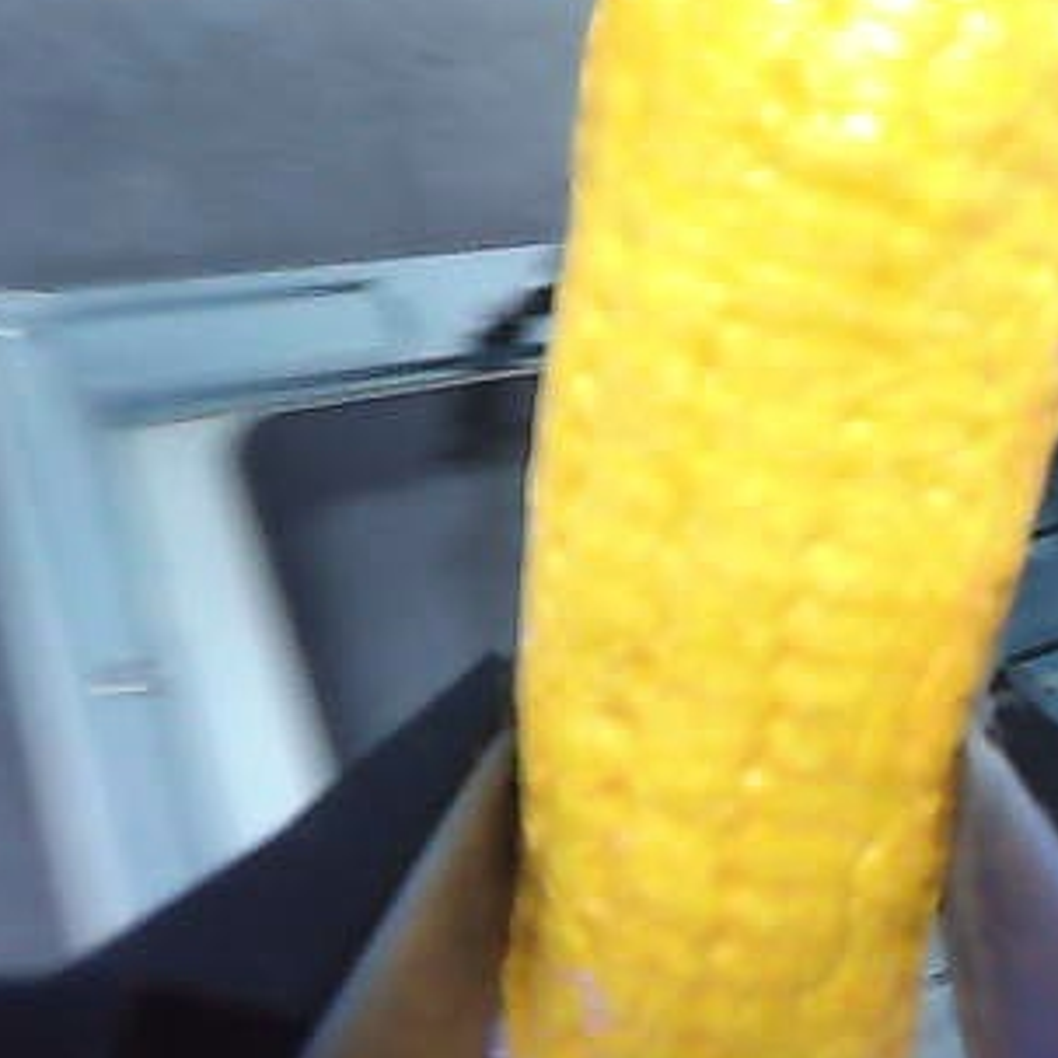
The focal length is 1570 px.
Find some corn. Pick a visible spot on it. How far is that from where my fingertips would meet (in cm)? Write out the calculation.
Where the fingertips would meet: at (731, 693), depth: about 13.4 cm
Corn: at (818, 469), depth: about 9.7 cm
Forward = object depth - fingertip depth = 9.7 - 13.4 = -3.7 cm
Right of the fingertips: about 0.5 cm
Down from the fingertips: about -2.1 cm
Total distance = sqrt(forward^2 + right^2 + down^2) = sqrt((-3.7)^2 + 0.5^2 + (-2.1)^2) = 4.3 cm
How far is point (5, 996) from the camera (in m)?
0.058
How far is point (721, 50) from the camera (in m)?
0.092
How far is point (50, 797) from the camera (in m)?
0.303
